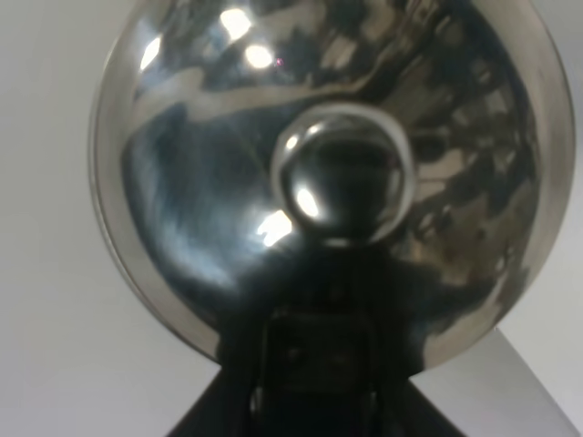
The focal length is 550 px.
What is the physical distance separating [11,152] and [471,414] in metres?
0.330

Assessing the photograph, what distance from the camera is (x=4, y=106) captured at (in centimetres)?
29.9

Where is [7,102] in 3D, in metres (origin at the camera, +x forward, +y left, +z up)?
(0.299, 0.155, 0.064)

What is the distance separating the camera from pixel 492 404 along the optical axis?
0.377m

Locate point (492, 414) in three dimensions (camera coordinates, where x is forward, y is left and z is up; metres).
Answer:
(0.376, -0.132, -0.130)

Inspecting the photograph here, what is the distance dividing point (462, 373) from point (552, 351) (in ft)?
0.243

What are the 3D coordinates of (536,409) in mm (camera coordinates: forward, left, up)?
(373, -160, -125)

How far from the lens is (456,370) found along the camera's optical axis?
1.263 ft

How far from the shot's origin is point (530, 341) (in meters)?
0.333

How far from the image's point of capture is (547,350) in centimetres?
32.7

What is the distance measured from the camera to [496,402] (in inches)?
14.79

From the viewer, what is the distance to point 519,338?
0.338 m

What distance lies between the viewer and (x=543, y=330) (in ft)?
1.038

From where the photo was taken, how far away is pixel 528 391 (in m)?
0.372
